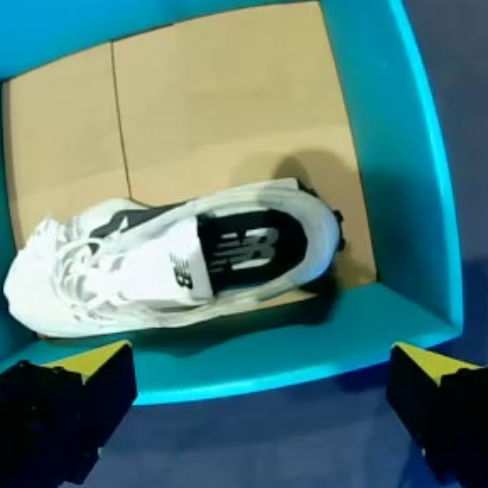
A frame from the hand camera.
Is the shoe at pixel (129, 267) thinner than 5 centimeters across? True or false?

false

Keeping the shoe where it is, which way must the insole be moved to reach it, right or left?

left

